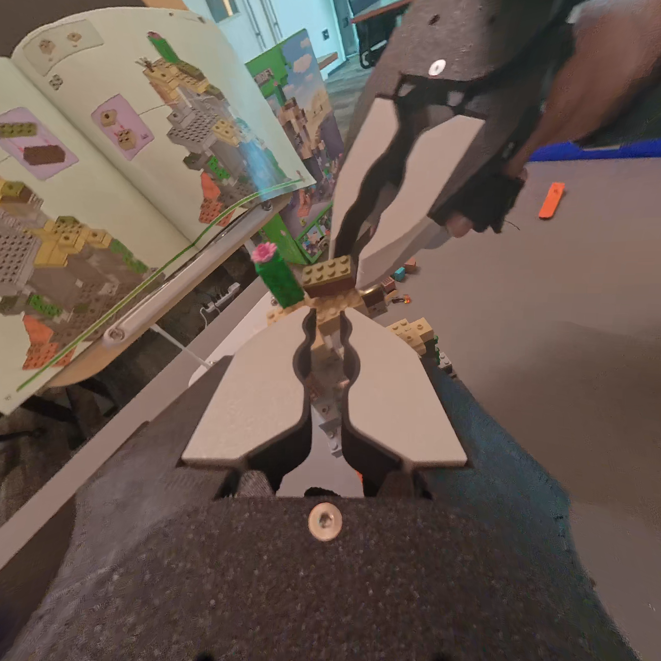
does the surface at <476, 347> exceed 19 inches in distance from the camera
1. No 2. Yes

1

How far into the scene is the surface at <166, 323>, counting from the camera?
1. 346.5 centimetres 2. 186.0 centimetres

2

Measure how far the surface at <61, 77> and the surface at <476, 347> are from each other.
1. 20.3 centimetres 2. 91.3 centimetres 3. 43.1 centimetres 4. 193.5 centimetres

3

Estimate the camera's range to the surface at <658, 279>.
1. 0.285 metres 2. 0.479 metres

1

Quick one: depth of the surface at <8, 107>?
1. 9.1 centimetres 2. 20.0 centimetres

2

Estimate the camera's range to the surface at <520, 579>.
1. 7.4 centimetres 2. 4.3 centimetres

2

